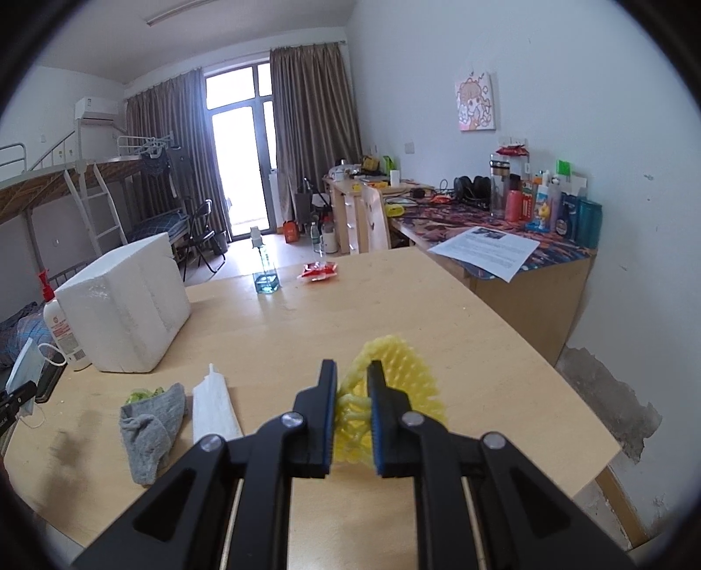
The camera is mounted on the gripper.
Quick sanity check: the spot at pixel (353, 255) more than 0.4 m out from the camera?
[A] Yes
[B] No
A
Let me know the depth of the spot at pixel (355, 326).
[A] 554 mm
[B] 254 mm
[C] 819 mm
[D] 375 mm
D
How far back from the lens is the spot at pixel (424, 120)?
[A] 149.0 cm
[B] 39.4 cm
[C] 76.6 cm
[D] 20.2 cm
A
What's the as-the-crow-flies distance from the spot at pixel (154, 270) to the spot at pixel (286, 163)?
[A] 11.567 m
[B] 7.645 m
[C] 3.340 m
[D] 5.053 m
C
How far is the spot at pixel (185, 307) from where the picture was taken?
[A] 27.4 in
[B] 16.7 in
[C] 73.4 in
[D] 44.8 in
B
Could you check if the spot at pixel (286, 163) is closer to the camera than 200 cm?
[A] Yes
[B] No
B
